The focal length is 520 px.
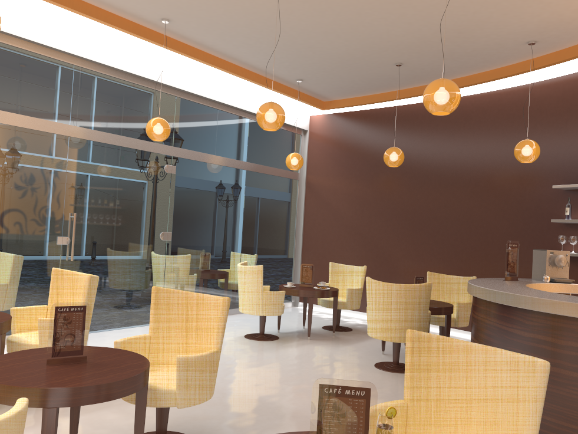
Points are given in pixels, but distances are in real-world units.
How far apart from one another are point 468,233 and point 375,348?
253cm

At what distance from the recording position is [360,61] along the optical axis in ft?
24.8

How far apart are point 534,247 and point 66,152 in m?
6.36

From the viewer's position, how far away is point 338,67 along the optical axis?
7.92 metres

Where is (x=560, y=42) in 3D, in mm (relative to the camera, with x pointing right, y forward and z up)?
(3360, 6460, 2154)

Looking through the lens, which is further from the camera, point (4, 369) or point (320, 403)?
point (4, 369)

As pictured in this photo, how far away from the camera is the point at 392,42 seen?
22.2 ft

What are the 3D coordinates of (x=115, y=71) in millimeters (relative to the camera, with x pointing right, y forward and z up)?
(-2325, 6988, 1943)

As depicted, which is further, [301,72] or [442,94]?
[301,72]

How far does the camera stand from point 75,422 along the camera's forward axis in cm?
324

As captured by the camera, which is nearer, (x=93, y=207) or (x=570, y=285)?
(x=570, y=285)

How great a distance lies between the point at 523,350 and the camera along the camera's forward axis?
3967mm

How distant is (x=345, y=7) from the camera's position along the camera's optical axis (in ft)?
19.1

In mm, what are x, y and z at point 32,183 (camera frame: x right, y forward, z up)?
(-3026, 6169, 400)

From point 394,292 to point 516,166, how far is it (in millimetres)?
3325

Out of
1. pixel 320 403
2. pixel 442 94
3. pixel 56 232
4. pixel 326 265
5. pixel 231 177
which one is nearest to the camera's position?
pixel 320 403

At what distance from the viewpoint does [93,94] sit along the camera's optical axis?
6760mm

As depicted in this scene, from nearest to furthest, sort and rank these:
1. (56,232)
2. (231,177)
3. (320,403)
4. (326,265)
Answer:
1. (320,403)
2. (56,232)
3. (231,177)
4. (326,265)

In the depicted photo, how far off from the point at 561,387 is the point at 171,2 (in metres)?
5.39

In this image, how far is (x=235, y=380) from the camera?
5103 mm

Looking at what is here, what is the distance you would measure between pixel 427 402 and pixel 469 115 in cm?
658

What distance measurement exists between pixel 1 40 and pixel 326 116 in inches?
231

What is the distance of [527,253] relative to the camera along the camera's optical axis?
7376 mm
